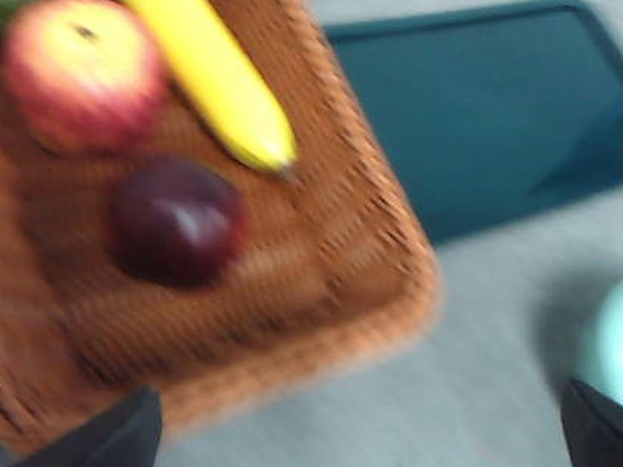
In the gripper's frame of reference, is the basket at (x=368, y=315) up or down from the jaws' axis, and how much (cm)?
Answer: You'd move 6.6 cm down.
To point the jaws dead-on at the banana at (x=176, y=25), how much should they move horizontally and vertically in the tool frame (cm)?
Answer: The gripper should go 9.7 cm to the left and 5.5 cm up.
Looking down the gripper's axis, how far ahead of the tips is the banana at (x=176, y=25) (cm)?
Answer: 25.4 cm along the approach axis.
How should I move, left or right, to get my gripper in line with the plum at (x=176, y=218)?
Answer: It's left for the plum at (x=176, y=218).
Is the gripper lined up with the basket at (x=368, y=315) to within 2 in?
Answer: no
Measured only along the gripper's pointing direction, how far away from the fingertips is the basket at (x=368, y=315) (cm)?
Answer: Roughly 16.7 cm ahead of the tips.
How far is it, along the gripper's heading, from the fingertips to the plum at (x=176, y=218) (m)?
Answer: 0.163 m forward.
